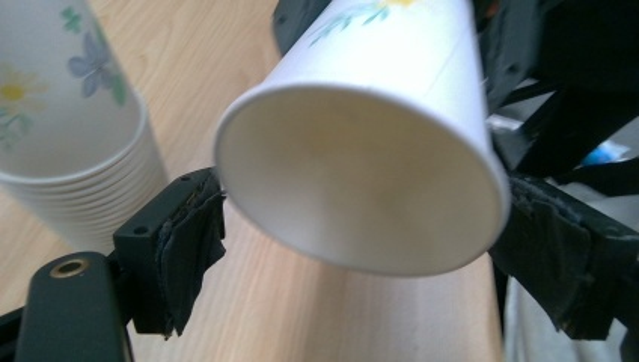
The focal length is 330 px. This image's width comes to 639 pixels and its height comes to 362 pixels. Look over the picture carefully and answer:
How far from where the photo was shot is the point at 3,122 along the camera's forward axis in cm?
11.5

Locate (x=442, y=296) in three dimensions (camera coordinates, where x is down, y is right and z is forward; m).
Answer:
(0.085, 0.091, 0.242)

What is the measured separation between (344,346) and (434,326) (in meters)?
0.067

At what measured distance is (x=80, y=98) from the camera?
0.407 ft

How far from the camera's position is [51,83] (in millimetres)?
114

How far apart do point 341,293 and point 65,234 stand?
0.170m

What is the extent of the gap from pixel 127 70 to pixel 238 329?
10.35 inches

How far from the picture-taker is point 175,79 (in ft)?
1.038

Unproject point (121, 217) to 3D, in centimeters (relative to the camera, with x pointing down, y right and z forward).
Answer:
(2.0, -10.9, 18.0)

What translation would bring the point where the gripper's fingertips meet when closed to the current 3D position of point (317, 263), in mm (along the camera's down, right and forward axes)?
(52, -11, 125)

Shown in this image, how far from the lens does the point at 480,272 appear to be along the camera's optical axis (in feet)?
0.851

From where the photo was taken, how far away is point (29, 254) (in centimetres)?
20.7

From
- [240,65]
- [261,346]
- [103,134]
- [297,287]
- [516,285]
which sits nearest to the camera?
[103,134]

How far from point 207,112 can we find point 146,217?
251 millimetres

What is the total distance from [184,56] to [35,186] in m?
0.239

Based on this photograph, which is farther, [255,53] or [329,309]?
[255,53]

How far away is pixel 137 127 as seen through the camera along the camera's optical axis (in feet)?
0.521

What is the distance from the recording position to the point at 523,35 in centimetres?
9.3

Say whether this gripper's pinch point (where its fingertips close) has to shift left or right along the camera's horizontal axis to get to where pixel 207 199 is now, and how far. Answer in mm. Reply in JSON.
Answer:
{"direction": "left", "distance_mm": 38}

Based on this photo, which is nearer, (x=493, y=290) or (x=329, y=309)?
(x=329, y=309)

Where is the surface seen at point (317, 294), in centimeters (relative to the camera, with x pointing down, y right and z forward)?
(7.8, -0.2, 22.6)

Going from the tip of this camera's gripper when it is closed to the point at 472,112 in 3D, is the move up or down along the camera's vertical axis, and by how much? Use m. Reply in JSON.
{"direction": "up", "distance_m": 0.021}

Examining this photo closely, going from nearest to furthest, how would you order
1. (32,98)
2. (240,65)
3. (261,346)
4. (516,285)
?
(32,98)
(261,346)
(516,285)
(240,65)

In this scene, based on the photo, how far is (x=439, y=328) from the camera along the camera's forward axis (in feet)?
0.749

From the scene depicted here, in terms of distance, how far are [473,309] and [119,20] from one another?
43.9 cm

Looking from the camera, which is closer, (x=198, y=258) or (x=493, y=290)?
(x=198, y=258)

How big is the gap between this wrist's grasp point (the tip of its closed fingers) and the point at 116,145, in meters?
0.111
